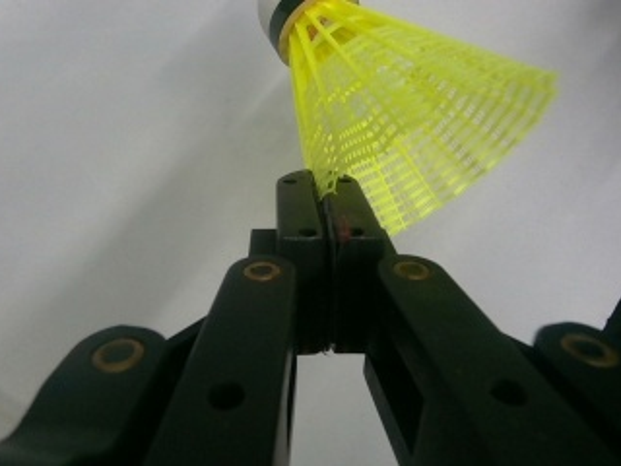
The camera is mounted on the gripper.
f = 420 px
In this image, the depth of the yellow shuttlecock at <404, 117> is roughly 10.5 centimetres.
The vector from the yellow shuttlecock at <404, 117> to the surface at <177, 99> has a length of 8.9 centimetres.
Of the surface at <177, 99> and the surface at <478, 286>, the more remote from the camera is the surface at <478, 286>.
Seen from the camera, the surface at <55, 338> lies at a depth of 13.8 centimetres.
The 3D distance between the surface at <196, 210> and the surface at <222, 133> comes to 3.1 centimetres.
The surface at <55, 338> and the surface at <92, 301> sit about 1.7 centimetres from each other.
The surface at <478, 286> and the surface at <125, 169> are 15.3 centimetres apart.
